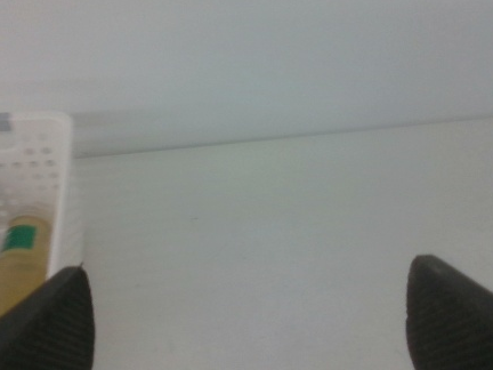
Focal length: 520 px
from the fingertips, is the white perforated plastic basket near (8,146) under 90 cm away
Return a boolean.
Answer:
true
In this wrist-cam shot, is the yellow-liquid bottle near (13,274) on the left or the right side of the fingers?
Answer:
left
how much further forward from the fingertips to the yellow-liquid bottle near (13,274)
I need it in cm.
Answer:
29.0 cm
